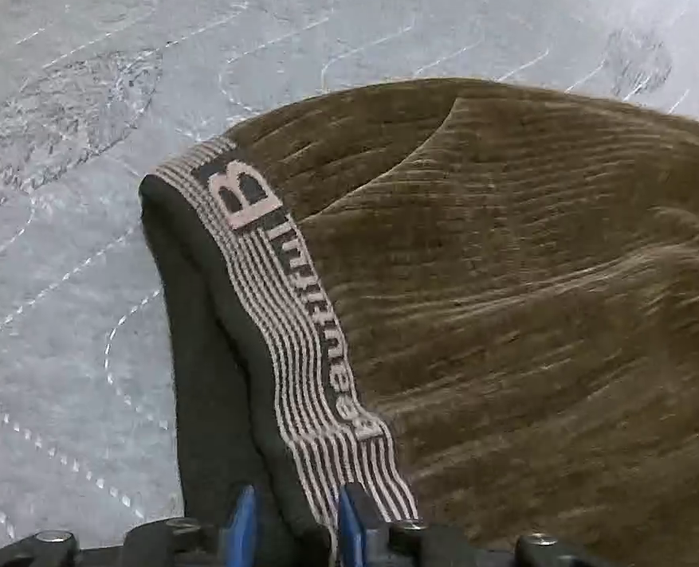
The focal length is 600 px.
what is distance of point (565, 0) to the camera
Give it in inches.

18.7 inches

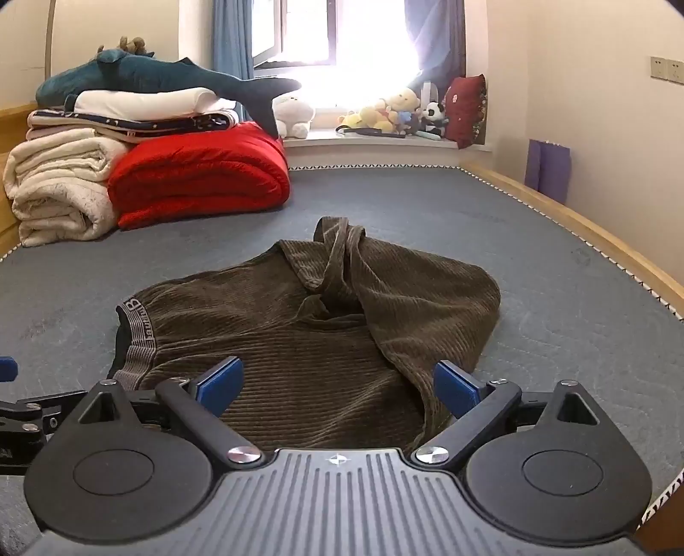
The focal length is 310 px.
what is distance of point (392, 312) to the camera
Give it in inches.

15.3 inches

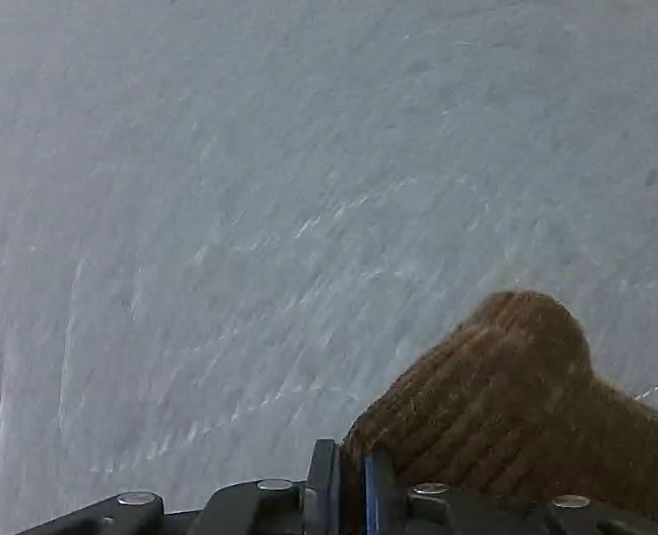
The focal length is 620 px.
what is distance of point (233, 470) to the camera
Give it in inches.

8.0 inches

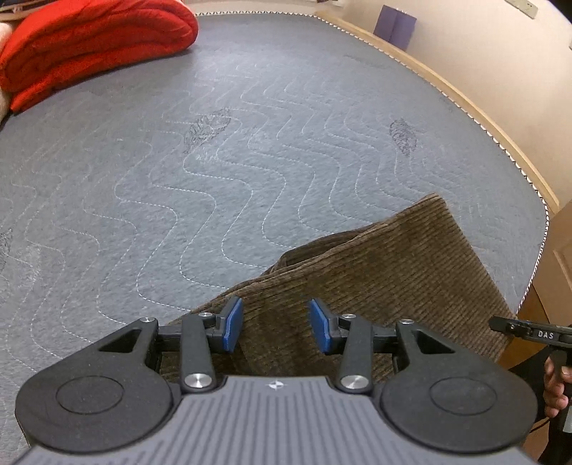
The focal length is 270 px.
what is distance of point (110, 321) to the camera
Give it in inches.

9.0 inches

